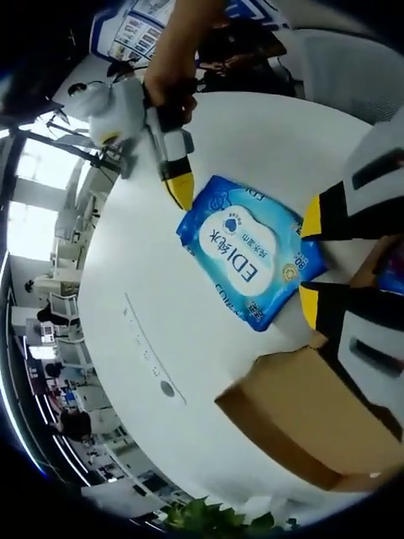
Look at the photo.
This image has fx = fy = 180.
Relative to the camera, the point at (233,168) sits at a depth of 0.256 m.
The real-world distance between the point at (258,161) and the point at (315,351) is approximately 0.251 m.
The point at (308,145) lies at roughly 0.189 m from the camera.
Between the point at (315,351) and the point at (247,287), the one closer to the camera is the point at (315,351).
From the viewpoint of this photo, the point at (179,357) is 0.273 m away.
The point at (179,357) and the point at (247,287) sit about 0.196 m from each other.
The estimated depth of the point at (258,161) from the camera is 0.232 m.
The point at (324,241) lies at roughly 0.174 m from the camera.
